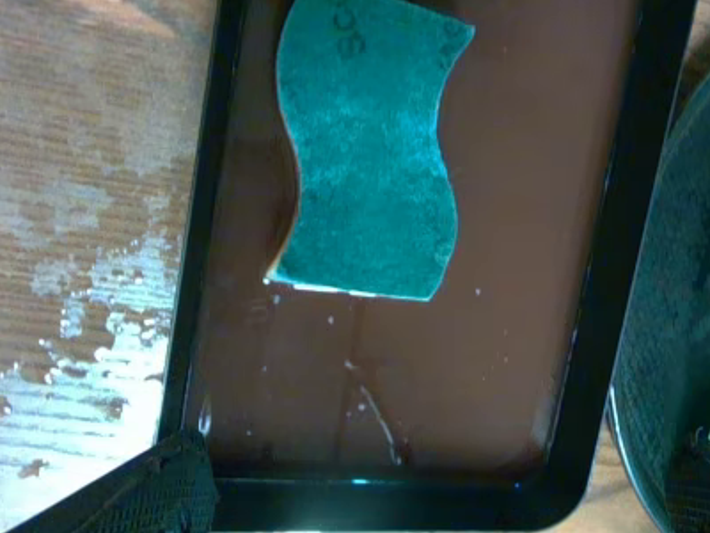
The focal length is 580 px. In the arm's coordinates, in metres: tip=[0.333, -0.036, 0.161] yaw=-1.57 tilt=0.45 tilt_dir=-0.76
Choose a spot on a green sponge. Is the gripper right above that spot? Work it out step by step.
Green sponge: at (371, 48)
Where the gripper would land: (319, 290)
Gap right in the image ~ 0.019 m
Gap up in the image ~ 0.096 m
Image right, in the arm's axes = (cos(yaw), sin(yaw)) = (cos(-1.57), sin(-1.57)) = (0.001, -1.000)
Image up, in the arm's axes = (-sin(yaw), cos(yaw)) = (1.000, 0.001)
Move = gap right * image right + gap up * image up = 0.019 * (0.001, -1.000) + 0.096 * (1.000, 0.001) = (0.096, -0.019) m
Target = tip + move = (0.333, -0.036) + (0.096, -0.019) = (0.429, -0.055) m
Distance to move = sqrt(0.096**2 + (-0.019)**2) = 0.098 m
Lined up (within 0.02 m)? 0.098 >= 0.02, so no
